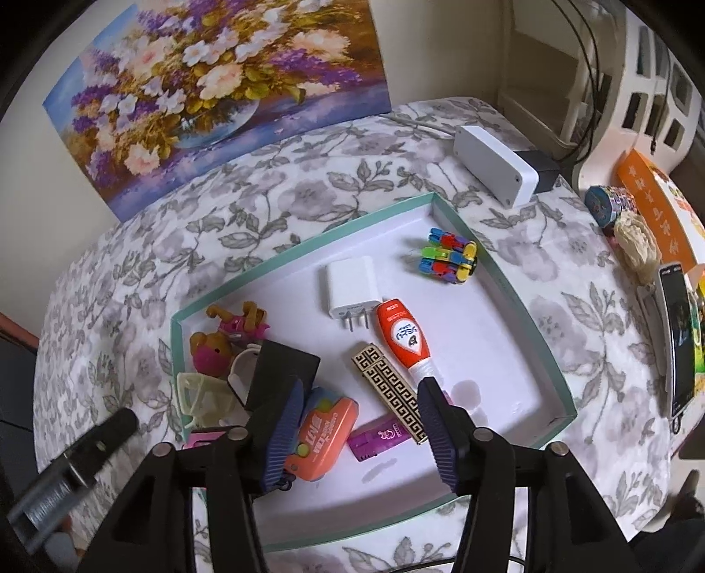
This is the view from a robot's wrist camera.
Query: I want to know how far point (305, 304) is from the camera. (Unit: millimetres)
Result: About 237 millimetres from the camera.
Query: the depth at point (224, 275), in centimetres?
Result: Close to 27.0 centimetres.
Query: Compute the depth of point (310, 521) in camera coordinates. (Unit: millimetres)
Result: That's 164 millimetres.
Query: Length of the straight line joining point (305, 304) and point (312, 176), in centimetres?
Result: 17.6 centimetres or so.
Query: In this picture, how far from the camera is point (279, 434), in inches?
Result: I'd say 3.1 inches.
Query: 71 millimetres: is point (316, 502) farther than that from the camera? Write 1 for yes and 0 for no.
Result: 1
